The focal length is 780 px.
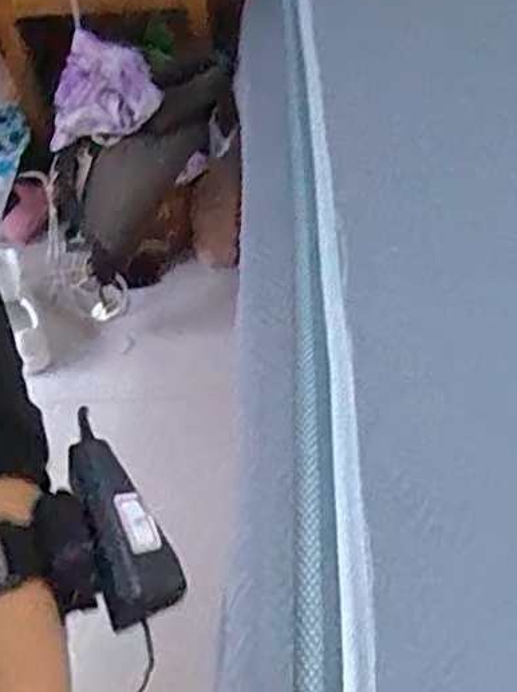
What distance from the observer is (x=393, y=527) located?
1.00m

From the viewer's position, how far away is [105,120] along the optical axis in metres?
1.68

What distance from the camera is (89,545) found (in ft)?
0.99

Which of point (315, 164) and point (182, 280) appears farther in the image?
point (182, 280)

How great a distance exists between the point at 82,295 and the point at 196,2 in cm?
70.1

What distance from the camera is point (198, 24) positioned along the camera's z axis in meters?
1.66

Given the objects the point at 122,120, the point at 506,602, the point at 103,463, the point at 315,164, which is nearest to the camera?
the point at 103,463

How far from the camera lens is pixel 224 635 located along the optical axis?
87.8cm

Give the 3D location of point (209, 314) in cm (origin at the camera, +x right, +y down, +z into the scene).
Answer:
(-11.4, -7.5, 180.9)

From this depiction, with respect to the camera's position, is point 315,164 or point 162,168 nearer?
point 315,164

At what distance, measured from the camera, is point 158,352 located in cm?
181.2

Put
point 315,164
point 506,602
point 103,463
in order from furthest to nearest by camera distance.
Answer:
point 506,602
point 315,164
point 103,463

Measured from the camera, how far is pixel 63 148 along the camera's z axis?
1.76 meters

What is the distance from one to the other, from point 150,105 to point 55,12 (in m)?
0.29

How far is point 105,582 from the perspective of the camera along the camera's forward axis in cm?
29.9

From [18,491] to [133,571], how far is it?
55 mm

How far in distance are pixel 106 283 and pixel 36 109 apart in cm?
44.0

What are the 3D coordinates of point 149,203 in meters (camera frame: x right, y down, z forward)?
(-0.256, -0.335, 1.800)

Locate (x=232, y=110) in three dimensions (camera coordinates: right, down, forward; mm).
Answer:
(-58, -526, 1708)

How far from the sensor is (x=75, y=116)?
1730mm

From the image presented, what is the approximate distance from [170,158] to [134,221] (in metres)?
0.17

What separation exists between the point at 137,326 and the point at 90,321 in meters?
0.11
